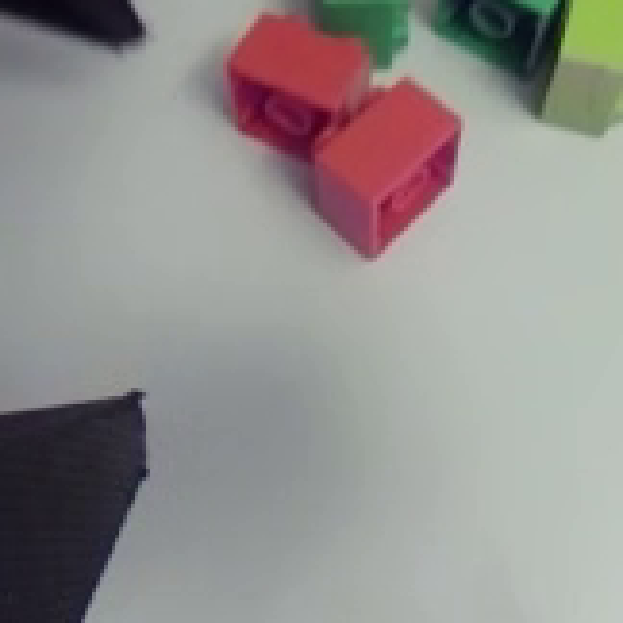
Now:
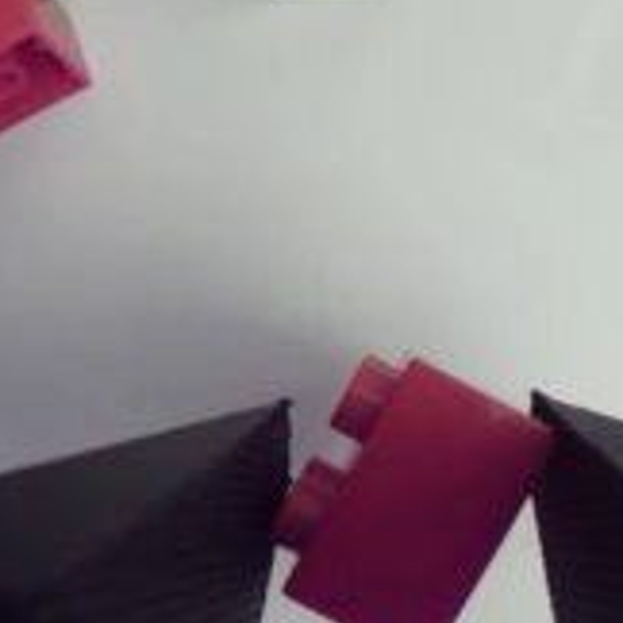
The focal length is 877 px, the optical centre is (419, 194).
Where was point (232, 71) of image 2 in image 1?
[491, 160]
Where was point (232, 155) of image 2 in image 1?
[478, 216]
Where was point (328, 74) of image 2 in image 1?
[558, 182]
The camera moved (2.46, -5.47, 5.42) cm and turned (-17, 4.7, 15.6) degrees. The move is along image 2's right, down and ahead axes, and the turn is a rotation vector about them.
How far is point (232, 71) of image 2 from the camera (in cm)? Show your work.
Same point in image 1: (491, 160)
Lens distortion: small
With the camera's turn undone = (491, 160) rotated by (17, -4.7, -15.6) degrees = (372, -118)
Disparity in y = -118 - 71 = -189 px
Pixels from centre = -118 - 194 = -312 px
Depth = (focal length * move down - pixels from centre * move ahead) / disparity = (877 * (-5.47) - (-312) * 5.42) / (-189) = (-4797.19 - (-1691.04)) / (-189) = -3106.15 / (-189) = 16.4 cm
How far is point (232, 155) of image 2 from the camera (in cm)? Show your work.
Same point in image 1: (478, 216)
Lens distortion: small
With the camera's turn undone = (478, 216) rotated by (17, -4.7, -15.6) degrees = (375, -54)
Disparity in y = -54 - 155 = -209 px
Pixels from centre = -54 - 194 = -248 px
Depth = (focal length * move down - pixels from centre * move ahead) / disparity = (877 * (-5.47) - (-248) * 5.42) / (-209) = (-4797.19 - (-1344.16)) / (-209) = -3453.03 / (-209) = 16.5 cm
